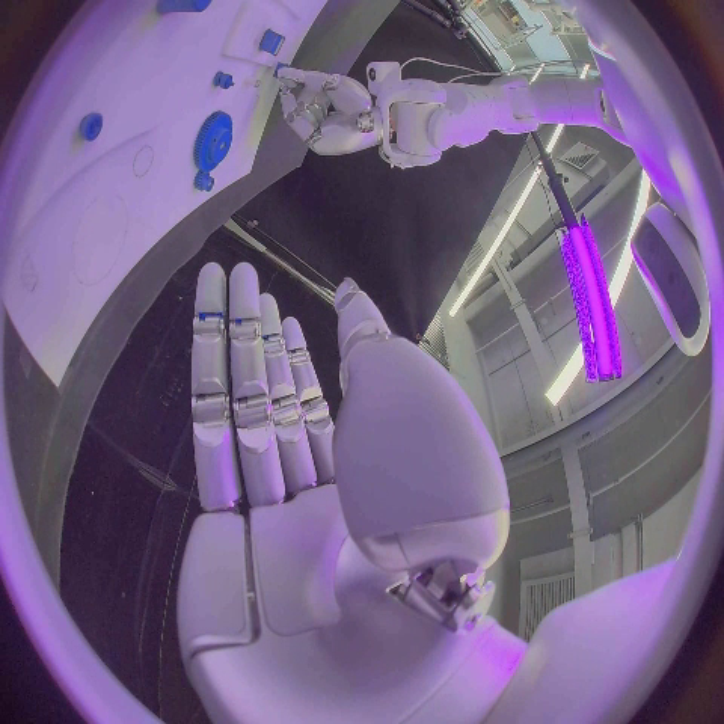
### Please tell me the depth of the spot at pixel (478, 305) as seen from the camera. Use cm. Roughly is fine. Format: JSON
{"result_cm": 274}

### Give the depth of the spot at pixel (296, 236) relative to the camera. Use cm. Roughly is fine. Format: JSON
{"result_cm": 101}

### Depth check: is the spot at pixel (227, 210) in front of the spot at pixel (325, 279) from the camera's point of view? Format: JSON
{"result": true}

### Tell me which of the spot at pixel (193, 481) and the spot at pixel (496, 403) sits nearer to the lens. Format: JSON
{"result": "spot at pixel (193, 481)"}

